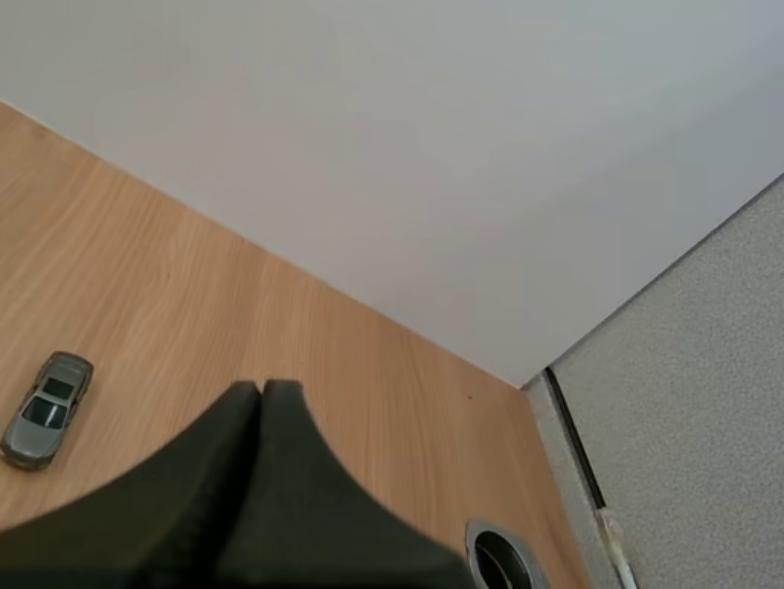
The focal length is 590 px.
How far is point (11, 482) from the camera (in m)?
0.28
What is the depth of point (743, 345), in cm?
47.0
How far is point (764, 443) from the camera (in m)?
0.43
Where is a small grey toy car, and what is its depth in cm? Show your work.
Pixel: (31, 441)
Endpoints: (18, 466), (74, 354)
Apparent size = sqrt((74 - 18)**2 + (466 - 354)**2) = 125 px
Actual size ~ 6.3 cm
Distance from the camera = focal length * actual size / apparent size = 590 * 6.3 / 125 = 29.7 cm
